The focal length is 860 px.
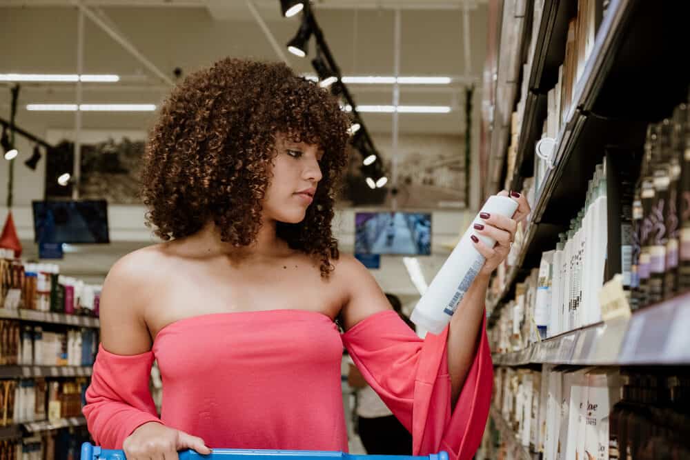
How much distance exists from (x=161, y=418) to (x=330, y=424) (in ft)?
1.25

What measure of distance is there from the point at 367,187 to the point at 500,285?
9305 mm

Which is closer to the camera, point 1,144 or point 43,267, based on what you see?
point 43,267

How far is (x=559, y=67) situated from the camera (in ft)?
7.59

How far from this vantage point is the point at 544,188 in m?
2.00

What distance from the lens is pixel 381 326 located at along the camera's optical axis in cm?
196

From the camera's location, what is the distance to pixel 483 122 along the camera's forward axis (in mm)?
6531

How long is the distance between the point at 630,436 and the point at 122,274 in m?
1.19

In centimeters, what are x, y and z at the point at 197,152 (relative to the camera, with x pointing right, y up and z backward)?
(-34, 18, -198)

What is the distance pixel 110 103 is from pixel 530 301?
12798mm

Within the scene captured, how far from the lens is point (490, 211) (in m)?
1.62

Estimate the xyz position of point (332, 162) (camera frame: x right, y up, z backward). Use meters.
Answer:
(-0.03, 0.17, -2.13)

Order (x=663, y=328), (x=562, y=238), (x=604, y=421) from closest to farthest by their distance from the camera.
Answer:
(x=663, y=328)
(x=604, y=421)
(x=562, y=238)

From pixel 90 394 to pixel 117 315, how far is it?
0.19 m

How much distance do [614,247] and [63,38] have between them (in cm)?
1381

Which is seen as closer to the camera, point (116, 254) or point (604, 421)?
point (604, 421)

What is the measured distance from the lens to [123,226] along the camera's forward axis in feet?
47.4

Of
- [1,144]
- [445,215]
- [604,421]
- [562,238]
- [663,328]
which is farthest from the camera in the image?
[445,215]

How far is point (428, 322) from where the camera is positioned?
1.66 metres

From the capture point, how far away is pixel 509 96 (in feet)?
11.3

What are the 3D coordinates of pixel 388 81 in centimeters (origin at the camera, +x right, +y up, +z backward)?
(63, 215, -1252)

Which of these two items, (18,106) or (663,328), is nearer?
(663,328)

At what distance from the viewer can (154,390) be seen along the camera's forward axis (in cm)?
932
